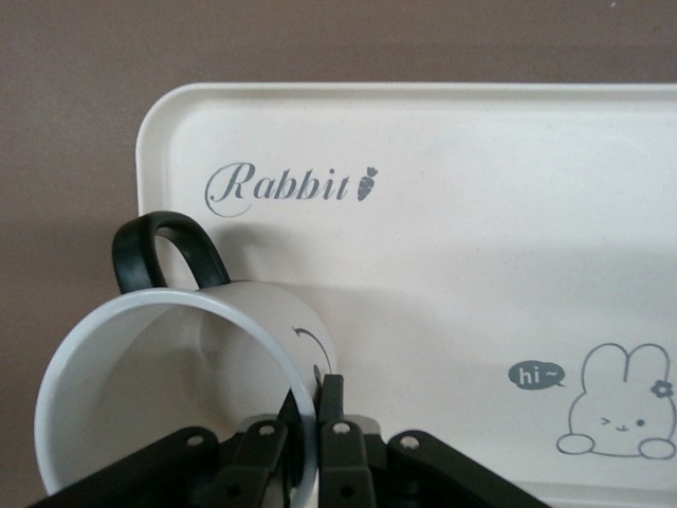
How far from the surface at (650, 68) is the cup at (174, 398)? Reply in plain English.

The surface at (650, 68) lies at a distance from the cup at (174, 398) of about 266 millimeters.

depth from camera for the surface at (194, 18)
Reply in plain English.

Relative to the camera, the surface at (194, 18) sits at a depth of 199 millimeters.

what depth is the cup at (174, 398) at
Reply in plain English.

Along the camera's viewing axis, the cup at (174, 398) is 187 millimeters out.

